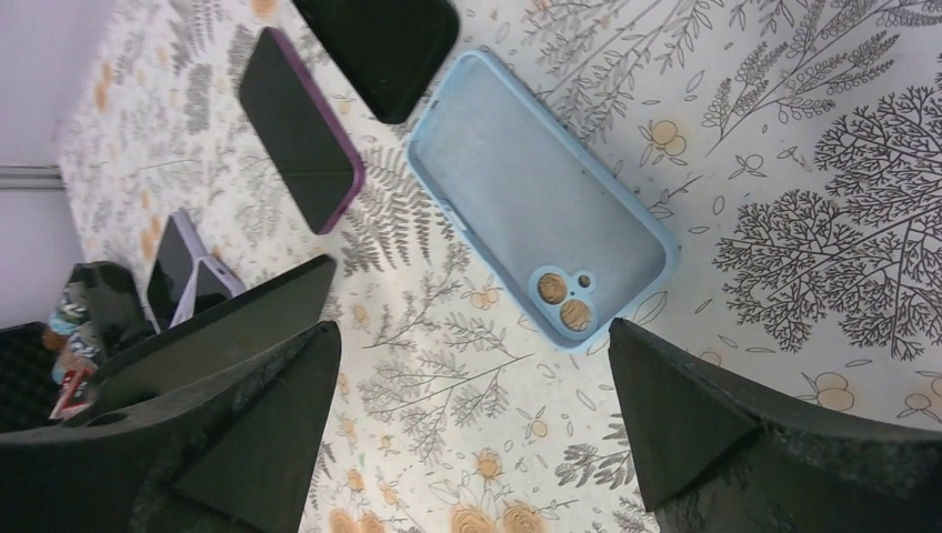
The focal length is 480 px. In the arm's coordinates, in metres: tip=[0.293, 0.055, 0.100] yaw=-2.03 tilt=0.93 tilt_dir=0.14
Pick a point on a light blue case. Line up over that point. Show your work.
Light blue case: at (573, 244)
Spot straight below the gripper: (599, 285)
Gap right in the picture ≈ -0.013 m
Gap up in the picture ≈ 0.018 m
Picture right, in the arm's axes = (cos(yaw), sin(yaw)) = (cos(-2.03), sin(-2.03)) = (-0.443, -0.896)
Picture up, in the arm's axes = (-sin(yaw), cos(yaw)) = (0.896, -0.443)
Move = gap right * picture right + gap up * picture up = -0.013 * (-0.443, -0.896) + 0.018 * (0.896, -0.443) = (0.022, 0.004) m
Target = tip + move = (0.293, 0.055) + (0.022, 0.004) = (0.315, 0.059) m
Length of the move = sqrt(0.022^2 + 0.004^2) = 0.022 m
Lined up to begin with (within 0.02 m)? 0.022 >= 0.02, so no
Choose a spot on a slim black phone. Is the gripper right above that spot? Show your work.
Slim black phone: at (309, 147)
Spot straight below the gripper: (599, 285)
Gap right in the picture ≈ -0.211 m
Gap up in the picture ≈ 0.077 m
Picture right, in the arm's axes = (cos(yaw), sin(yaw)) = (cos(-2.03), sin(-2.03)) = (-0.443, -0.896)
Picture up, in the arm's axes = (-sin(yaw), cos(yaw)) = (0.896, -0.443)
Move = gap right * picture right + gap up * picture up = -0.211 * (-0.443, -0.896) + 0.077 * (0.896, -0.443) = (0.162, 0.155) m
Target = tip + move = (0.293, 0.055) + (0.162, 0.155) = (0.455, 0.210) m
Length of the move = sqrt(0.162^2 + 0.155^2) = 0.224 m
Lined up (within 0.02 m)? 0.224 >= 0.02, so no
